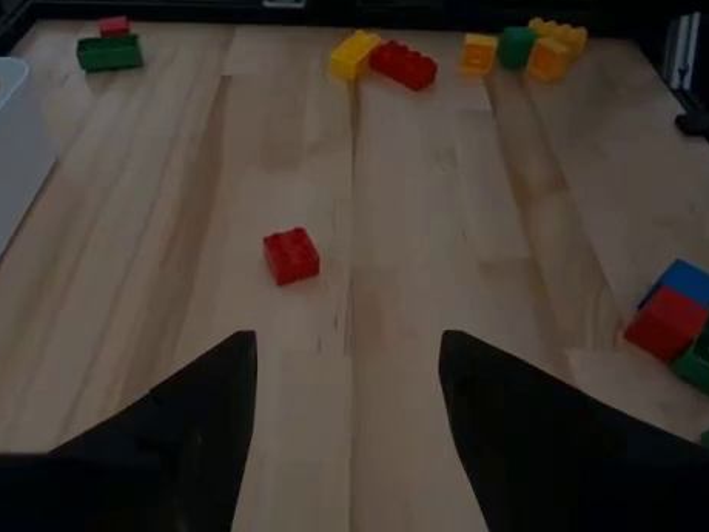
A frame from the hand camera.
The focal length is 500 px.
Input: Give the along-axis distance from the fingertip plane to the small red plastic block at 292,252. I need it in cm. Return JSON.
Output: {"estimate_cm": 23.6}
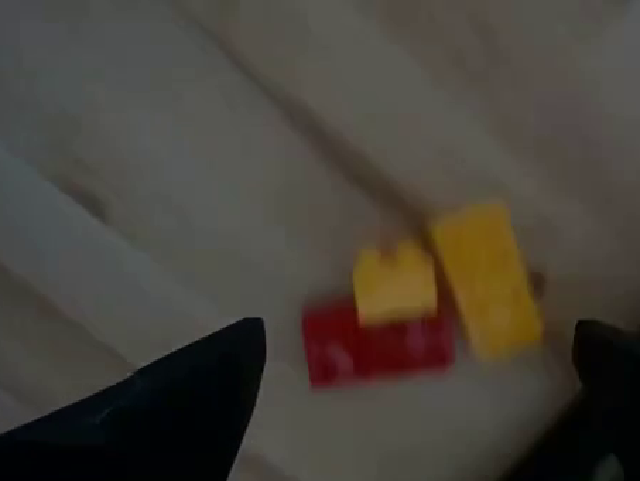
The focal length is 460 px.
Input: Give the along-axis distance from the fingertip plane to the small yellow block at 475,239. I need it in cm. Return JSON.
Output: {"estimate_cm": 8.6}
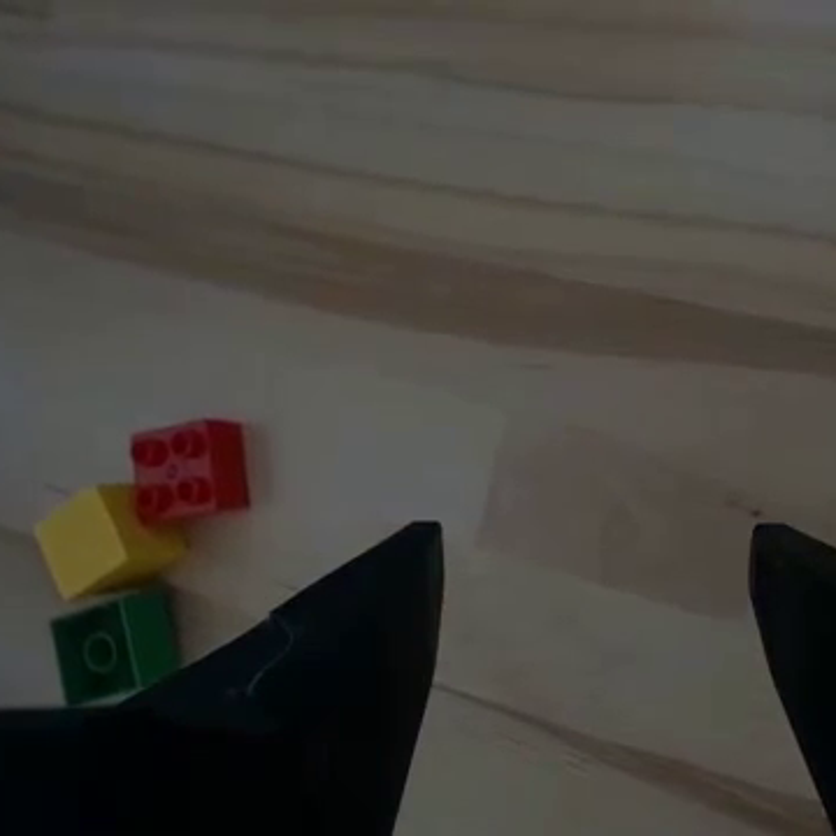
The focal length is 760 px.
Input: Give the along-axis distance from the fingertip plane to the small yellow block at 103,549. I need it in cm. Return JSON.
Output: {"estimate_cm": 12.2}
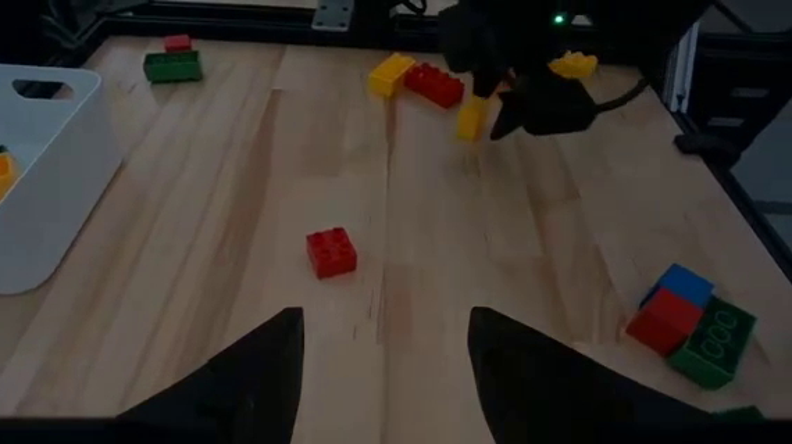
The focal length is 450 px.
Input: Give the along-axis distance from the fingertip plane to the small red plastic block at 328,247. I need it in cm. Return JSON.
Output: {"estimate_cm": 23.6}
